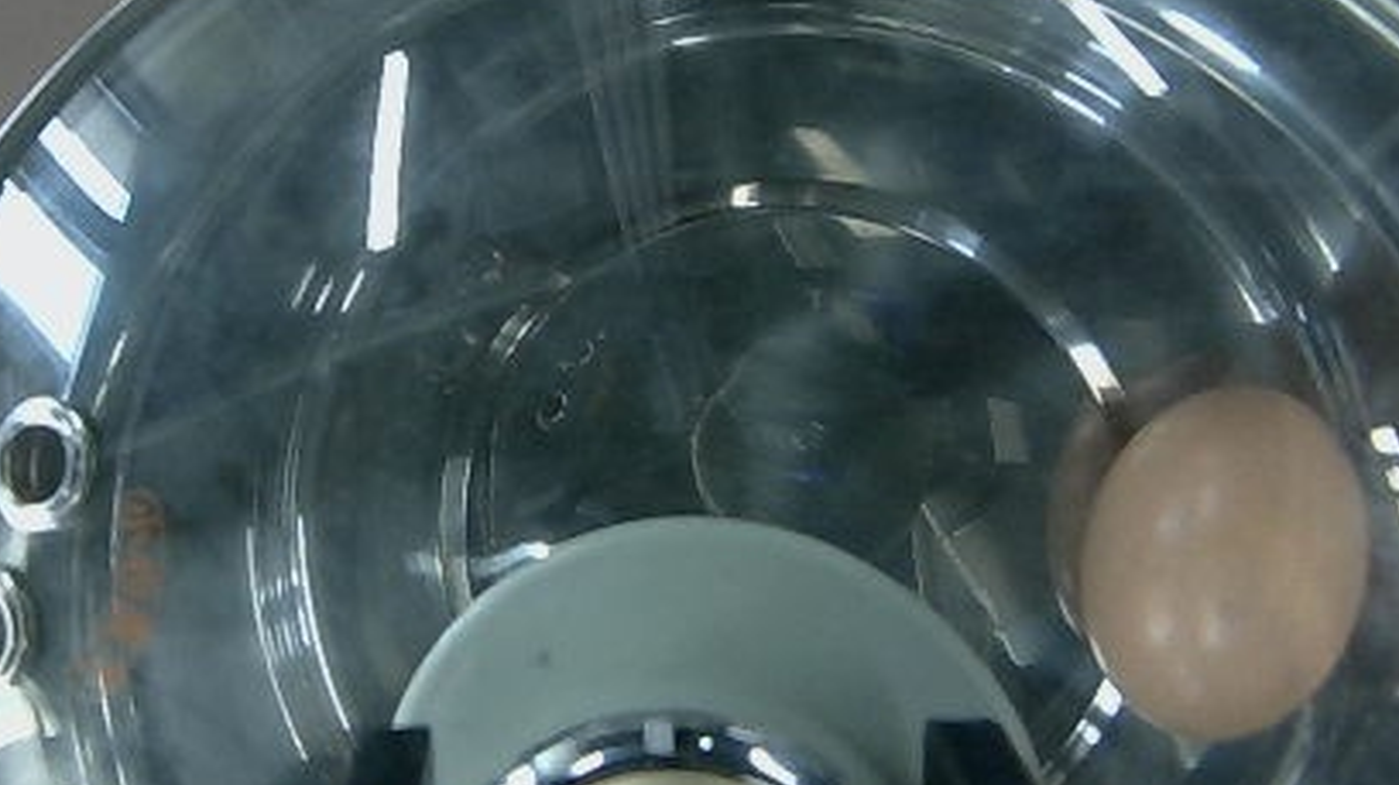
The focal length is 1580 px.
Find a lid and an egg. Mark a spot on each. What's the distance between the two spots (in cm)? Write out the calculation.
Lid: pixel (673, 77), depth ≈ 26.1 cm
Egg: pixel (1222, 563), depth ≈ 25.1 cm
Gap across the image ≈ 11.6 cm
Depth gap = 26.1 − 25.1 = 1.0 cm
Distance = √(gap across the image² + depth gap²) = √(11.6² + 1.0²) = 11.6 cm
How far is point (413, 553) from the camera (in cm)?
29.0
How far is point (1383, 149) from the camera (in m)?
0.207
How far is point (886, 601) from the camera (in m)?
0.172
